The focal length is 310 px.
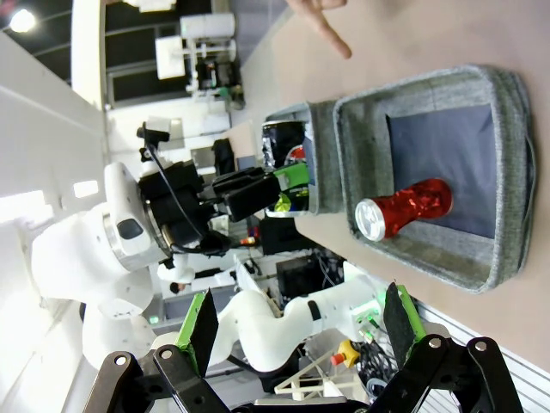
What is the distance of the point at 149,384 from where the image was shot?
90 mm

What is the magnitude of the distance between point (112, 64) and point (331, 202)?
5965 millimetres

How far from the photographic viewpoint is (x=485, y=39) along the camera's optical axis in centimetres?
25.3

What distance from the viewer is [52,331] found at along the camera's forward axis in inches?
79.33

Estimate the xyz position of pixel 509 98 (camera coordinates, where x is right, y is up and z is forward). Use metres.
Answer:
(0.217, 0.105, 0.216)

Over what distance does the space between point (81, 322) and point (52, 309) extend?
57.5 cm

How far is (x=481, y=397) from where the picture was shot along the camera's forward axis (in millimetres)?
69

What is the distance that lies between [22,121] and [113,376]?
310.9 cm

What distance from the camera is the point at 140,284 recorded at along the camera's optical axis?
35.5cm

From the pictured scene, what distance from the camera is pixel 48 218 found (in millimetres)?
2472

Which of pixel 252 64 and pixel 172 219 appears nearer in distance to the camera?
pixel 172 219

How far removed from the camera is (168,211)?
31.1cm

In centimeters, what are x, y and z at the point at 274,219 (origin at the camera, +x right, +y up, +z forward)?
(1.0, -3.7, 188.5)

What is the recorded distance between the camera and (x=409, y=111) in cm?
40.4

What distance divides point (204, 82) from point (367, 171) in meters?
4.517

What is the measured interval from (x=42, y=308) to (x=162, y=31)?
5.139 m

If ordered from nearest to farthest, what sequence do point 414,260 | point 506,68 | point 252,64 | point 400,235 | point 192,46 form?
point 506,68
point 414,260
point 400,235
point 252,64
point 192,46

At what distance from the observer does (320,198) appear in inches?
22.58

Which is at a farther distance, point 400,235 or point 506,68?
point 400,235

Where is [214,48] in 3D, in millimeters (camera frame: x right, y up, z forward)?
(-871, 2455, 4209)

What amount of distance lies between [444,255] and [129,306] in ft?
1.353

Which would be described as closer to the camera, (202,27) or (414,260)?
(414,260)

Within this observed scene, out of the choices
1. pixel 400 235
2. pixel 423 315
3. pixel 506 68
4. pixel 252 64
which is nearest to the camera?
pixel 506 68
